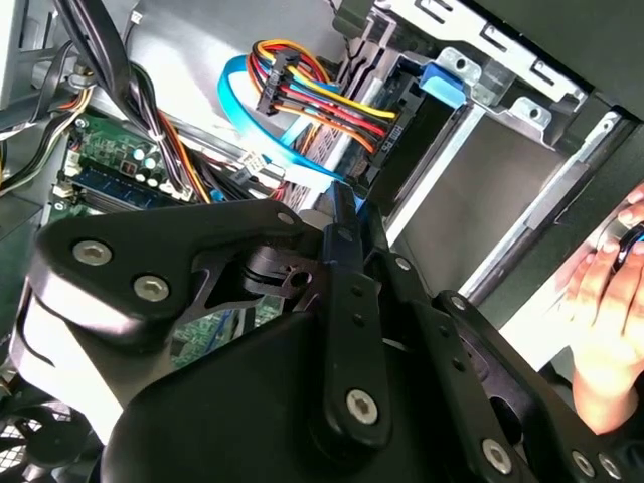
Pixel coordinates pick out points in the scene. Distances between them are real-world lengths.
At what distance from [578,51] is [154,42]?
0.835 feet

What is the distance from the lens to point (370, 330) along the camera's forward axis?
3.23 inches

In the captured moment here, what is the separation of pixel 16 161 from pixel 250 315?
0.688 feet

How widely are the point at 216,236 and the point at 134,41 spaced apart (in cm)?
24.6

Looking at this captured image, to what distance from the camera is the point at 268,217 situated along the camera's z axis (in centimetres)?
10.9

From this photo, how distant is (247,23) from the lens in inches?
10.53

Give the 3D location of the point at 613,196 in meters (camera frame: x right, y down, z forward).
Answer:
(0.112, -0.016, 0.151)

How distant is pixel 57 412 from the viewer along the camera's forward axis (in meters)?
0.321

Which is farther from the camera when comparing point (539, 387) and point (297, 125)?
point (297, 125)

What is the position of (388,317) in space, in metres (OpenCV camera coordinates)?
(0.018, 0.021, 0.107)

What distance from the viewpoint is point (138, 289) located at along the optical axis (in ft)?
0.225

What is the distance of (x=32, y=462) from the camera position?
286 millimetres

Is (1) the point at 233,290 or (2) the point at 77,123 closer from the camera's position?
(1) the point at 233,290

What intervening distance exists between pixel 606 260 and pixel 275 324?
378 millimetres

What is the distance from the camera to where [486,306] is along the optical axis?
175 mm

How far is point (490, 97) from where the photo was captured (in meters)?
0.149

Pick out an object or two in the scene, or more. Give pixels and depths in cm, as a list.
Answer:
- disk [411, 136]: 15.7 cm

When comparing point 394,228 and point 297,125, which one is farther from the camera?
point 297,125
